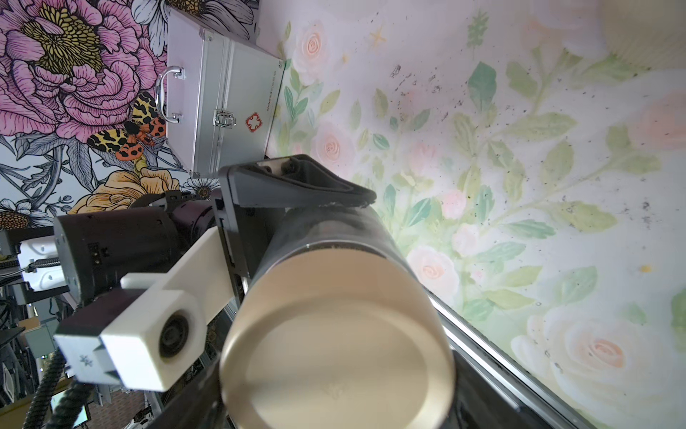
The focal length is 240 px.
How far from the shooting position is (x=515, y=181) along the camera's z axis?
0.950ft

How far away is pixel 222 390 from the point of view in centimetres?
8.2

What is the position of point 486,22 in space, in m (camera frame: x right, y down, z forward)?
(0.175, -0.220, 0.281)

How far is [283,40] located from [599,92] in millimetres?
490

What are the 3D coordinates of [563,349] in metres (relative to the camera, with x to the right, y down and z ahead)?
(0.275, 0.142, 0.290)

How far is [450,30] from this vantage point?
0.998 feet

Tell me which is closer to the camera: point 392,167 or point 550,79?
point 550,79

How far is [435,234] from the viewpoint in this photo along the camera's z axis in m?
0.359

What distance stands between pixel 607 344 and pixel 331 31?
54.8cm

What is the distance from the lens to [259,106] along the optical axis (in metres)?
0.494

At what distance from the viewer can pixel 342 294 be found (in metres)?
0.071

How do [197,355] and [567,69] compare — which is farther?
[567,69]

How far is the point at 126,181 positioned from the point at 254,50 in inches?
16.31

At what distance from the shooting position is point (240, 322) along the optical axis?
3.00 inches

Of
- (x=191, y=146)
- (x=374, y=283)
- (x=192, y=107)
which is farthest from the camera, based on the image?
(x=191, y=146)

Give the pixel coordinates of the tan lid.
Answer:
[334, 353]

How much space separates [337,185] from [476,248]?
264mm

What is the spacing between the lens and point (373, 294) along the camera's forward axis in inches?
2.85
